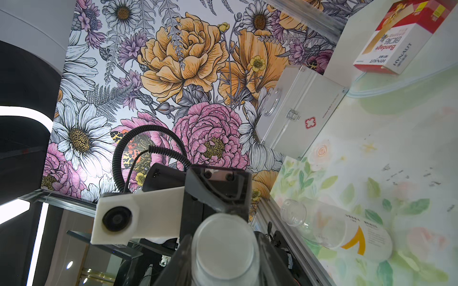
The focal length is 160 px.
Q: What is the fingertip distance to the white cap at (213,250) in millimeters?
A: 13 millimetres
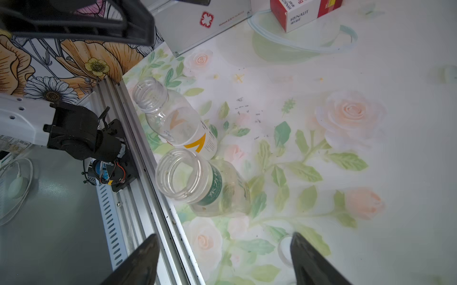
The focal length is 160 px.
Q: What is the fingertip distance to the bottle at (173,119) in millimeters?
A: 167 millimetres
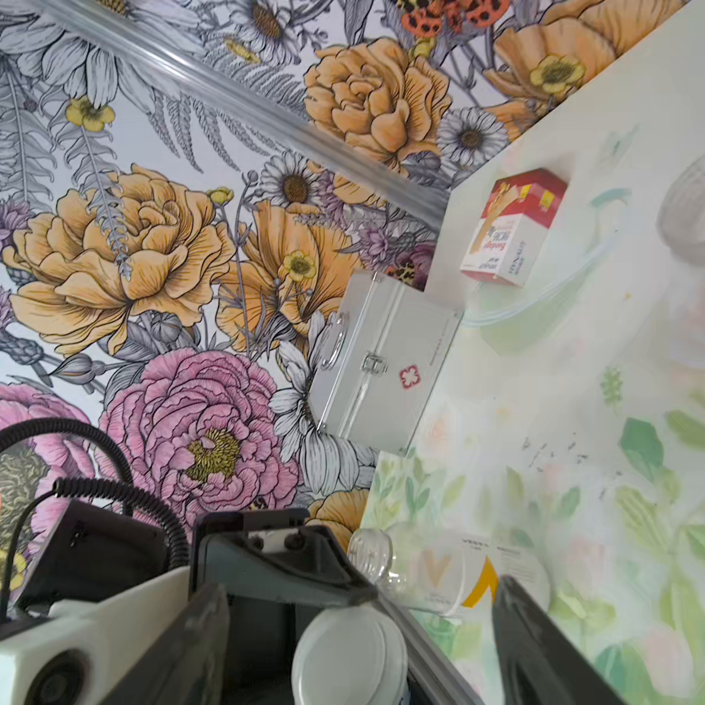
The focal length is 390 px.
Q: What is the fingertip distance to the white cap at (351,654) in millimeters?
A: 61 millimetres
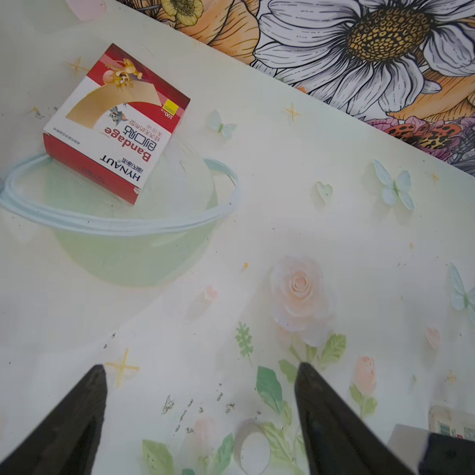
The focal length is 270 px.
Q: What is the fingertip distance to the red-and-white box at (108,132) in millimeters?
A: 247 millimetres
